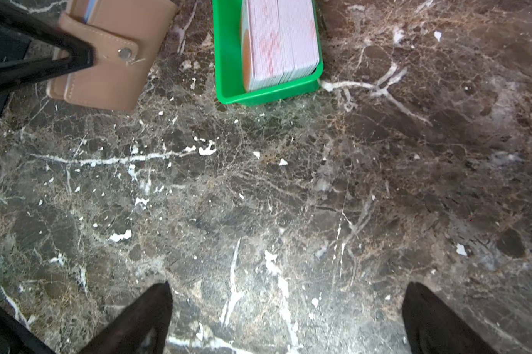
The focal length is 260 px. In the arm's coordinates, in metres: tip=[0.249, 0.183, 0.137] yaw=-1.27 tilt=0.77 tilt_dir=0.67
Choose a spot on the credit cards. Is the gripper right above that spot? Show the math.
Credit cards: at (281, 25)
Spot straight below the gripper: (336, 252)
Gap right in the image ≈ -0.029 m
Gap up in the image ≈ 0.168 m
Image right, in the arm's axes = (cos(yaw), sin(yaw)) = (cos(-1.27), sin(-1.27)) = (0.296, -0.955)
Image up, in the arm's axes = (-sin(yaw), cos(yaw)) = (0.955, 0.296)
Move = gap right · image right + gap up · image up = -0.029 · (0.296, -0.955) + 0.168 · (0.955, 0.296) = (0.152, 0.077) m
New position = tip + move = (0.249, 0.183) + (0.152, 0.077) = (0.401, 0.260) m
Distance to move = √(0.152² + 0.077²) = 0.170 m
Lined up (within 0.02 m)? 0.170 ≥ 0.02, so no
